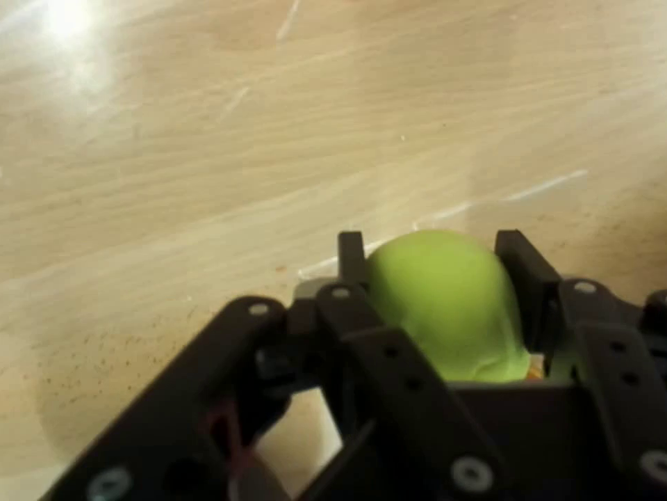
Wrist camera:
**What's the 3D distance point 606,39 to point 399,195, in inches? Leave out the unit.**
3.9

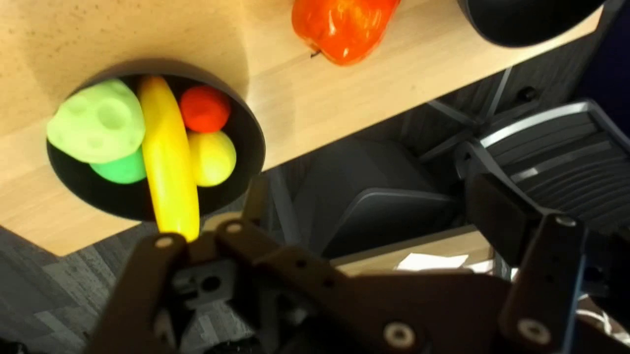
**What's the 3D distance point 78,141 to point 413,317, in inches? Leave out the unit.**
10.2

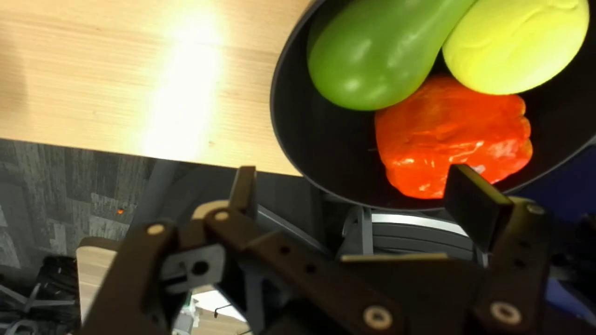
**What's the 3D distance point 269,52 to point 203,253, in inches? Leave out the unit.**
6.2

